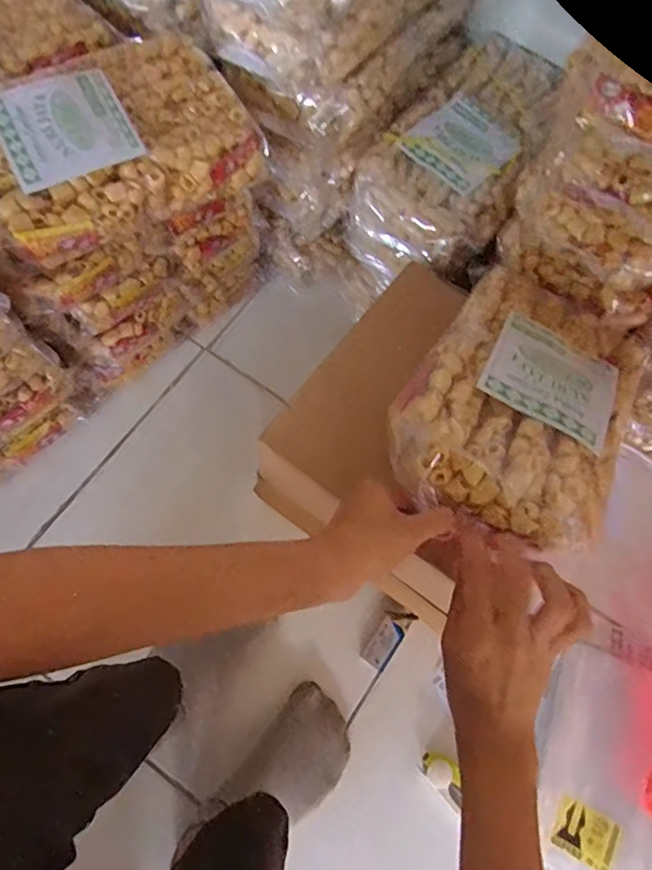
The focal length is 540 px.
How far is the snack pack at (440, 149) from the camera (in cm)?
60.7
